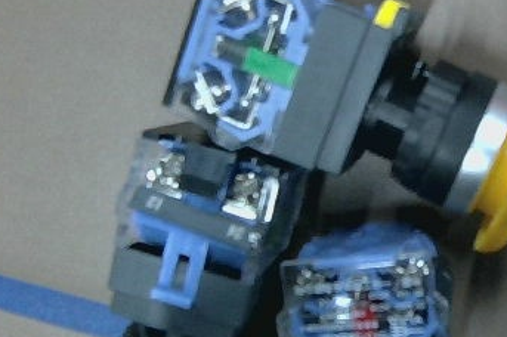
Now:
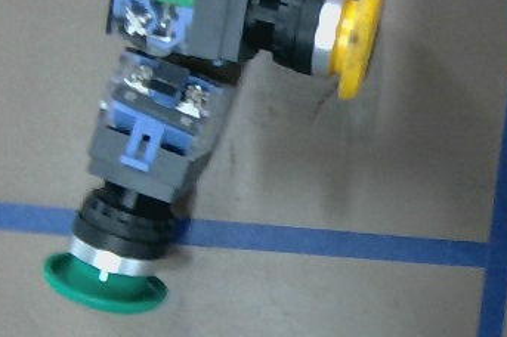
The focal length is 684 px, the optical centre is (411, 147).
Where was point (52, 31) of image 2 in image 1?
[106, 75]
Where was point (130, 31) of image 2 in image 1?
[197, 106]
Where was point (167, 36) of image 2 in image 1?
[247, 122]
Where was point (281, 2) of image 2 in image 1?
[421, 103]
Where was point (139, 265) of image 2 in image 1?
out of view
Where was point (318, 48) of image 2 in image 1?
[464, 177]
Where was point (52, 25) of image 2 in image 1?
[107, 67]
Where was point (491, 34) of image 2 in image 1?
out of view
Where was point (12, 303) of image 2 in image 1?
out of view
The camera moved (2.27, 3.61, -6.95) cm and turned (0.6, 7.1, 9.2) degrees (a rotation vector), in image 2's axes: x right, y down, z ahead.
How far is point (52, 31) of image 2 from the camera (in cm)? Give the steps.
In image 1: (106, 75)
Lens distortion: small
Corrected for the turn = (106, 75) rotated by (-0.6, -7.1, -9.2) degrees = (-9, 138)
Shift in y = 138 - 31 = 107 px
Pixels from centre = 138 - 147 = -9 px
Depth = (focal length * move down - pixels from centre * move ahead) / shift = (684 * 3.61 - (-9) * (-6.95)) / 107 = (2469.24 - 62.55) / 107 = 2406.69 / 107 = 22.5 cm
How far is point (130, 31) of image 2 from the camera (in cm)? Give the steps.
In image 1: (197, 106)
Lens distortion: small
Corrected for the turn = (197, 106) rotated by (-0.6, -7.1, -9.2) degrees = (97, 155)
Shift in y = 155 - 31 = 124 px
Pixels from centre = 155 - 147 = 8 px
Depth = (focal length * move down - pixels from centre * move ahead) / shift = (684 * 3.61 - 8 * (-6.95)) / 124 = (2469.24 - (-55.6)) / 124 = 2524.84 / 124 = 20.4 cm
